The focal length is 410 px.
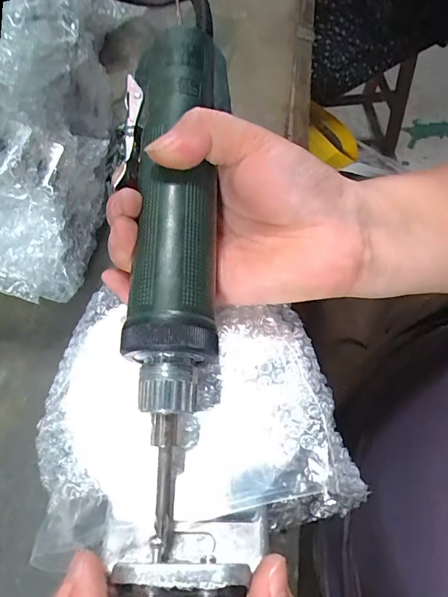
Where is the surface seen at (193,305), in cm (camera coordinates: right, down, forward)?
(-1.3, 0.3, 17.5)

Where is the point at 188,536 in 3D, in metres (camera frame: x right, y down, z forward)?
(-0.015, 0.098, 0.171)

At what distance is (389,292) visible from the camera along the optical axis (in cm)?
22.3

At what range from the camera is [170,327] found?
166 mm

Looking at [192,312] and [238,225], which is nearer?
[192,312]

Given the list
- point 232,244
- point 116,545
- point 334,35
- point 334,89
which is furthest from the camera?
point 334,89

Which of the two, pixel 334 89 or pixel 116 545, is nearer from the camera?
pixel 116 545

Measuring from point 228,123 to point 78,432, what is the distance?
0.155m

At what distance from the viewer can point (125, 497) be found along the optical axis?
0.584 ft

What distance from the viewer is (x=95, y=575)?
14.1 centimetres

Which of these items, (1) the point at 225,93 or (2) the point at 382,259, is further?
(1) the point at 225,93

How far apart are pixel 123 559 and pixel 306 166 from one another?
7.25 inches

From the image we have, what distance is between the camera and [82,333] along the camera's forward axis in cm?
20.6

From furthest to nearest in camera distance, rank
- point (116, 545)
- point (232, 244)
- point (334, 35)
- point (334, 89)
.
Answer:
1. point (334, 89)
2. point (334, 35)
3. point (232, 244)
4. point (116, 545)

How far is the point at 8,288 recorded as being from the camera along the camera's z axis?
0.707ft

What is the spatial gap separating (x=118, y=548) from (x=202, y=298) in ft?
0.352

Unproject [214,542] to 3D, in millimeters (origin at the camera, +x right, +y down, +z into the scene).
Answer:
(-4, 99, 169)

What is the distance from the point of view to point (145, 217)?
0.189 meters

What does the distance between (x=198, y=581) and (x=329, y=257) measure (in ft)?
0.464

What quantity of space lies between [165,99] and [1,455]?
0.649 feet

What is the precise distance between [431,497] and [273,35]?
0.365 meters

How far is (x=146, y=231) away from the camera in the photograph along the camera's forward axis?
7.33 inches

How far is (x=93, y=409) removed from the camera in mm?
192
